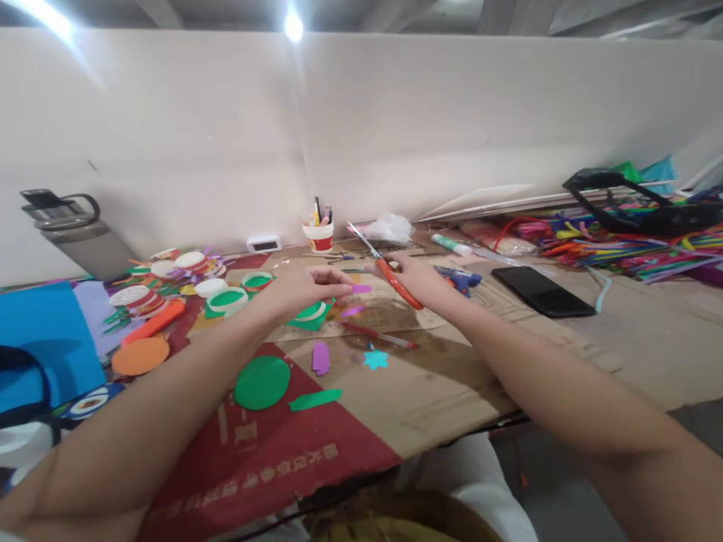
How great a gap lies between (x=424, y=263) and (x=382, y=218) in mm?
277

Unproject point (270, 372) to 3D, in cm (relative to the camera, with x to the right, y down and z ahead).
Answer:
(-11.6, 17.1, 30.1)

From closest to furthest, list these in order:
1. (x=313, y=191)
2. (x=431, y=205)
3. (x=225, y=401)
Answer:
(x=225, y=401) < (x=313, y=191) < (x=431, y=205)

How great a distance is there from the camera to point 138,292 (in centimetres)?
38.7

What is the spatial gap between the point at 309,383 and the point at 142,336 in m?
0.287

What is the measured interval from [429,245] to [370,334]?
37.8 cm

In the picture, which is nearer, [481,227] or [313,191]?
[313,191]

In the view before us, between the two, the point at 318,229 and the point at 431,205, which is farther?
the point at 431,205

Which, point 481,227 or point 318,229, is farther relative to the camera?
point 481,227

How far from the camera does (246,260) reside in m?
0.586

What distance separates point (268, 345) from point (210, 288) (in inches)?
8.02

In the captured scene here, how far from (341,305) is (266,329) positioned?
0.186 metres

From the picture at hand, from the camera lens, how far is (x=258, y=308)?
0.775 feet

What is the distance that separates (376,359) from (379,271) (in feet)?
0.503

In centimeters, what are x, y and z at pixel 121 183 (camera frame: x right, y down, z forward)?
(-46.6, -22.6, 44.0)

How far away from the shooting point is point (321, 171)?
486 mm

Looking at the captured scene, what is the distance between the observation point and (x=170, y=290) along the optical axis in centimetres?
46.6

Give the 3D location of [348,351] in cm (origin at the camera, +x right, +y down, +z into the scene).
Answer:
(-1.9, 14.7, 32.9)

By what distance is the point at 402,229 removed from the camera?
0.570 meters

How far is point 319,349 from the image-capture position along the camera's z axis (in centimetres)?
33.2

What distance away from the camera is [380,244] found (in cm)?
58.9

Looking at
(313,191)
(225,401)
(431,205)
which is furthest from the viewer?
(431,205)

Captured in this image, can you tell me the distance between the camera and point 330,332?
14.19 inches
